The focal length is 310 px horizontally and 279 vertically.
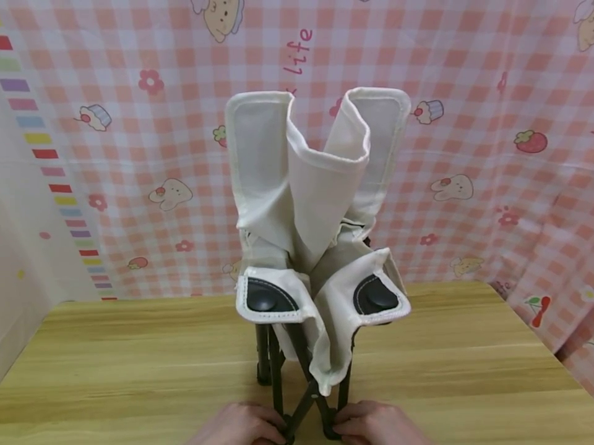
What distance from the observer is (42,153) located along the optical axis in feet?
1.475

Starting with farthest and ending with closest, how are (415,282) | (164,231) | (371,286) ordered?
(415,282), (164,231), (371,286)

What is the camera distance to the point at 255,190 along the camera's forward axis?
315 mm

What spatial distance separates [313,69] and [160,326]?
611 millimetres

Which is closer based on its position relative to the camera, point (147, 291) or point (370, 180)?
point (370, 180)

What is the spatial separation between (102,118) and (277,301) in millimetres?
400

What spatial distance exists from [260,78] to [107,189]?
0.320 m

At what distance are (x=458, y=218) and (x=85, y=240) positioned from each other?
0.734 meters

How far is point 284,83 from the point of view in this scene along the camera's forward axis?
0.443 metres

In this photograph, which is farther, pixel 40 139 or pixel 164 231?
pixel 164 231

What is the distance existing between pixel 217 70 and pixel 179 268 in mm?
440

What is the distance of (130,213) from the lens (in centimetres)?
52.3

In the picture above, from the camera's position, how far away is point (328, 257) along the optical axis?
13.93 inches

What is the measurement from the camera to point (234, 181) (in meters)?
0.305

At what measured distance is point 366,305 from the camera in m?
0.263

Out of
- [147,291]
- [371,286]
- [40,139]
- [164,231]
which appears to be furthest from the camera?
[147,291]

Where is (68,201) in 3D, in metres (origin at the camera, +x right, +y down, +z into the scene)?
(-0.396, -0.040, 0.506)

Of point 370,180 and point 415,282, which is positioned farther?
point 415,282

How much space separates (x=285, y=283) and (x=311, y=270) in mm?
100

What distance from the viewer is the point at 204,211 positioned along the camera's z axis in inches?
22.67

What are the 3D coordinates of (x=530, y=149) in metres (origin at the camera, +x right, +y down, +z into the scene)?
(0.381, -0.132, 0.542)

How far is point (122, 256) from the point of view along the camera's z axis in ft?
1.926

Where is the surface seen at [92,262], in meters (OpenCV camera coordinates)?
(-0.419, 0.091, 0.603)
